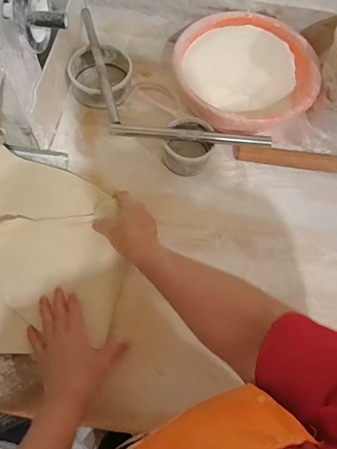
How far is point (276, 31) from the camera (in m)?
0.693
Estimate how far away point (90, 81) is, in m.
0.754
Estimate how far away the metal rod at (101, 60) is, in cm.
72.8
